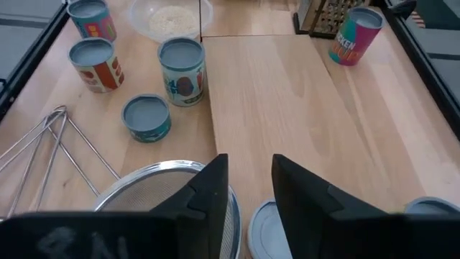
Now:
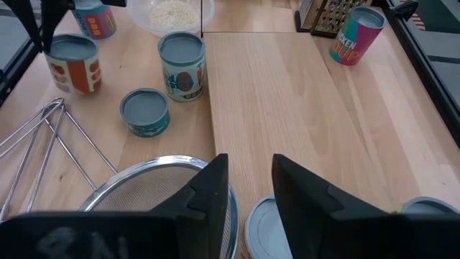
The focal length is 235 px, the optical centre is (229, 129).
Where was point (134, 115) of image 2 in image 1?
[136, 121]
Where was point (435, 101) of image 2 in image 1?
[437, 99]
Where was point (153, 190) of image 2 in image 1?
[156, 195]
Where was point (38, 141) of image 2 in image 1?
[41, 149]
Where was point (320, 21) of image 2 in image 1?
[319, 23]
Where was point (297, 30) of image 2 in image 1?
[296, 32]
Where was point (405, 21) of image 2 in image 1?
[404, 20]
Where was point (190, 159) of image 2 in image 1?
[192, 163]
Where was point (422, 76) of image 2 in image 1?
[422, 75]
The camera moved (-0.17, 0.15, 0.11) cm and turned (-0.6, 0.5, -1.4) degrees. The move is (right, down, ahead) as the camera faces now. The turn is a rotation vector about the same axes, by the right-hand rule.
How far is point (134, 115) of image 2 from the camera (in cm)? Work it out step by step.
Same point in image 1: (136, 121)
Lens distortion: small
Without the rotation = (136, 121) rotated by (0.6, -0.5, 1.4) degrees = (134, 116)
Shift in y = 116 - 115 = 1 px, too small to triangulate
Depth ≈ 32.0 cm
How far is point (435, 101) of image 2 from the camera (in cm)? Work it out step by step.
Same point in image 1: (437, 99)
Lens distortion: small
Without the rotation = (437, 99) rotated by (0.6, -0.5, 1.4) degrees = (434, 102)
Shift in x = 434 - 435 = -1 px, too small to triangulate
Depth ≈ 42.3 cm
